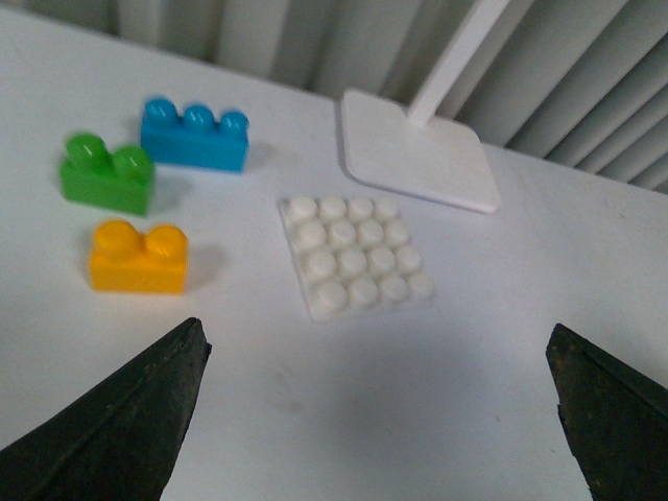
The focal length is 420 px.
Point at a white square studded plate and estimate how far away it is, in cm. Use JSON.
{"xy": [358, 265], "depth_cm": 38.0}
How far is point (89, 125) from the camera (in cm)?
39.4
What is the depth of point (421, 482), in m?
0.312
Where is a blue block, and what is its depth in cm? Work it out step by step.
Pixel: (193, 140)
Opposite edges: (141, 127), (247, 140)
Span in pixels = sqrt((247 - 141)**2 + (140 - 127)**2) = 107 px
Actual span ~ 9.3 cm
Distance from the camera = focal length * actual span / span in pixels = 420 * 9.3 / 107 = 36.5 cm
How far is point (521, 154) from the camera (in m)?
0.682
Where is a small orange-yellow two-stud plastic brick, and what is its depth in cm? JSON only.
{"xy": [130, 261], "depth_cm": 28.5}
